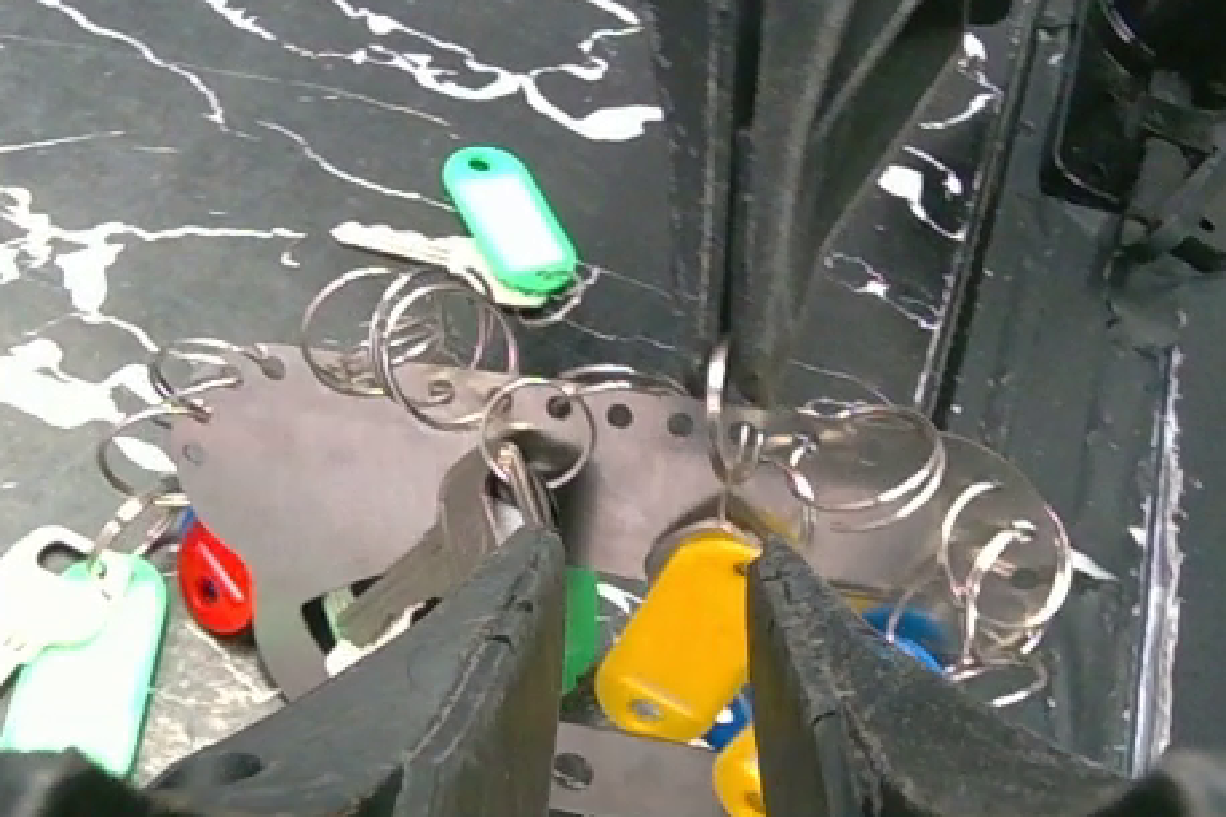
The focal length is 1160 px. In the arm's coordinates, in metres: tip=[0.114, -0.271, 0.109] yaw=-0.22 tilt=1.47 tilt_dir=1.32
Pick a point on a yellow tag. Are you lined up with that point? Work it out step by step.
Yellow tag: at (670, 673)
Spot straight below the gripper: (511, 769)
Offset right in the picture: about 0.015 m
Offset up in the picture: about 0.001 m
Picture right, in the arm's axes = (cos(yaw), sin(yaw)) = (cos(-0.22), sin(-0.22)) = (0.976, -0.218)
Picture up, in the arm's axes = (-sin(yaw), cos(yaw)) = (0.218, 0.976)
Move = offset right * picture right + offset up * picture up = 0.015 * (0.976, -0.218) + 0.001 * (0.218, 0.976) = (0.015, -0.002) m
Target = tip + move = (0.114, -0.271) + (0.015, -0.002) = (0.129, -0.273) m
Distance to move = sqrt(0.015^2 + (-0.002)^2) = 0.015 m
Lined up (within 0.02 m)? 0.015 < 0.02, so yes
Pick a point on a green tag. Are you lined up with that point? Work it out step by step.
Green tag: at (496, 196)
Spot straight below the gripper: (511, 769)
Offset right in the picture: about -0.017 m
Offset up in the picture: about 0.143 m
Picture right, in the arm's axes = (cos(yaw), sin(yaw)) = (cos(-0.22), sin(-0.22)) = (0.976, -0.218)
Picture up, in the arm's axes = (-sin(yaw), cos(yaw)) = (0.218, 0.976)
Move = offset right * picture right + offset up * picture up = -0.017 * (0.976, -0.218) + 0.143 * (0.218, 0.976) = (0.015, 0.143) m
Target = tip + move = (0.114, -0.271) + (0.015, 0.143) = (0.129, -0.128) m
Distance to move = sqrt(0.015^2 + 0.143^2) = 0.144 m
Lined up (within 0.02 m)? 0.144 >= 0.02, so no
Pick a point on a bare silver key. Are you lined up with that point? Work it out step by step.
Bare silver key: at (434, 250)
Spot straight below the gripper: (511, 769)
Offset right in the picture: about -0.030 m
Offset up in the picture: about 0.124 m
Picture right, in the arm's axes = (cos(yaw), sin(yaw)) = (cos(-0.22), sin(-0.22)) = (0.976, -0.218)
Picture up, in the arm's axes = (-sin(yaw), cos(yaw)) = (0.218, 0.976)
Move = offset right * picture right + offset up * picture up = -0.030 * (0.976, -0.218) + 0.124 * (0.218, 0.976) = (-0.002, 0.128) m
Target = tip + move = (0.114, -0.271) + (-0.002, 0.128) = (0.112, -0.143) m
Distance to move = sqrt((-0.002)^2 + 0.128^2) = 0.128 m
Lined up (within 0.02 m)? 0.128 >= 0.02, so no
